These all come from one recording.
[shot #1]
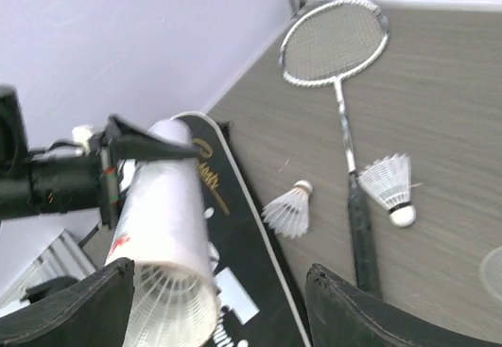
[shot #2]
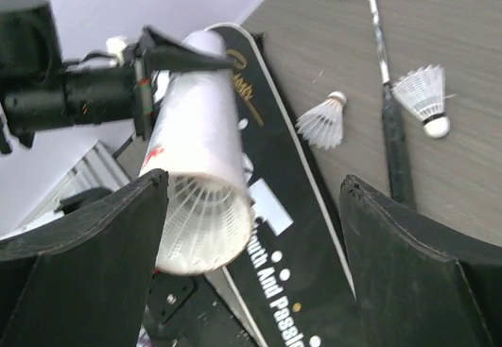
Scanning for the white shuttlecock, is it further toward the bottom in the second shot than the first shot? No
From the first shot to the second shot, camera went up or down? Down
